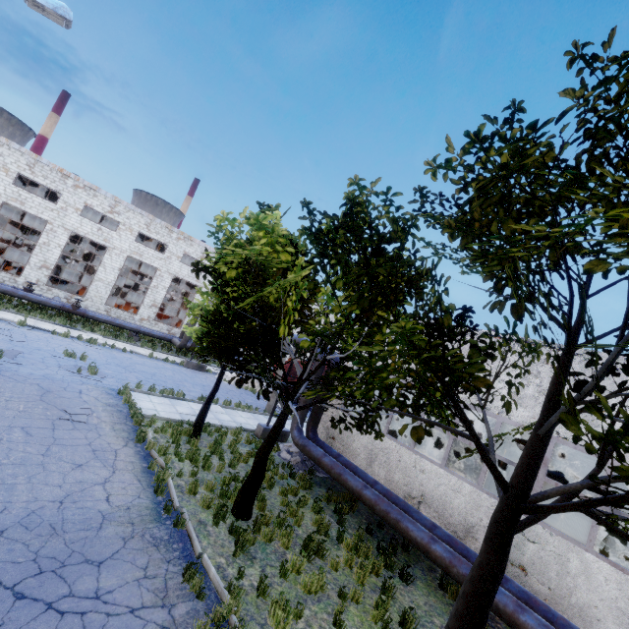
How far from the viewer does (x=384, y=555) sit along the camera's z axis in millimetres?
9234

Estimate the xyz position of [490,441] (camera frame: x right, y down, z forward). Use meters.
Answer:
(3.29, 2.37, 5.86)

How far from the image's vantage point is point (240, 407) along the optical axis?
62.6 feet

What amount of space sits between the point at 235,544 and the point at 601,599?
9018mm

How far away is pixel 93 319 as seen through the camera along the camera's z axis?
83.6 ft

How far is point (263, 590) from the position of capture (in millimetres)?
6352

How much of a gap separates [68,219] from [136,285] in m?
10.5

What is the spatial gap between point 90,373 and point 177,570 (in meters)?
12.1

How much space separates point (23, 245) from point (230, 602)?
5062cm

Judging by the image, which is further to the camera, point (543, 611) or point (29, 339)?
point (29, 339)

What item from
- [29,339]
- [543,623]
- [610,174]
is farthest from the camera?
[29,339]

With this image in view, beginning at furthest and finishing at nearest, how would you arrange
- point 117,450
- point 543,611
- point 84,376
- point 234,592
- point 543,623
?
point 84,376 → point 117,450 → point 543,611 → point 543,623 → point 234,592

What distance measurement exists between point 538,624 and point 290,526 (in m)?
5.82

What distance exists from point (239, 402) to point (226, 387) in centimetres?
325

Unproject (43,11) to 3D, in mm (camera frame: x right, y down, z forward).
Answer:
(-6175, -6914, 7172)

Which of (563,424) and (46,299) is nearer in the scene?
(563,424)

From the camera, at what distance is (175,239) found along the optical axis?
3234 cm

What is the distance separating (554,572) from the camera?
8.39 meters

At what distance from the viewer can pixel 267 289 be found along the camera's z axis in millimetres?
5539

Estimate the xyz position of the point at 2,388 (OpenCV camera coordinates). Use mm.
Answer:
(-10480, 2492, 10562)

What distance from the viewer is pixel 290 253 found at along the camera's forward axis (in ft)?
30.9

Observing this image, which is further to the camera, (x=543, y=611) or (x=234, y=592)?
(x=543, y=611)

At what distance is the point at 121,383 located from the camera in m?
15.5
